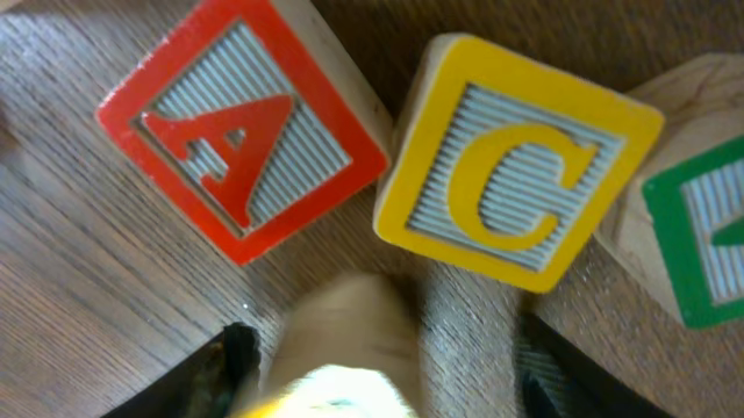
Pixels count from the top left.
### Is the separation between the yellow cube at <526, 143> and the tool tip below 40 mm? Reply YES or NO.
NO

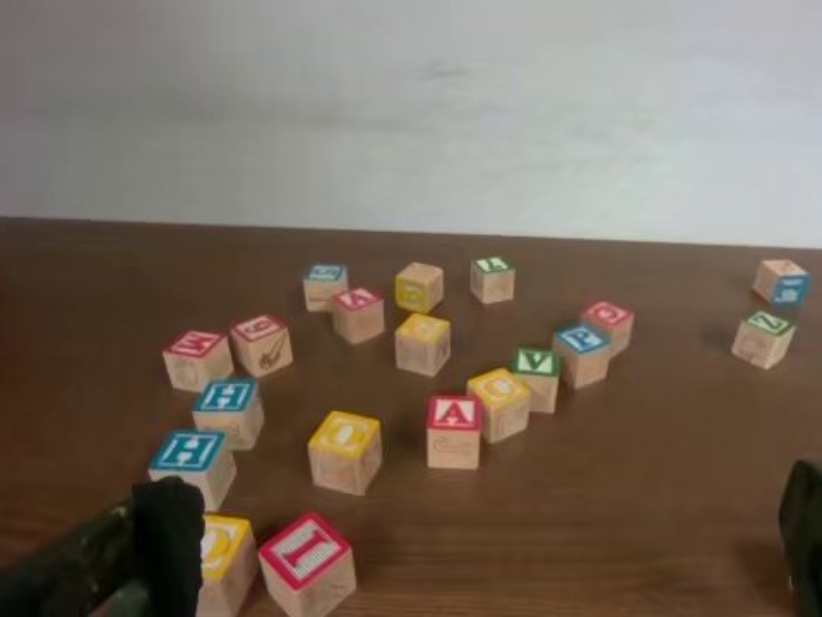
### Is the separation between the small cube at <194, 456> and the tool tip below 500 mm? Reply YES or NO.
YES

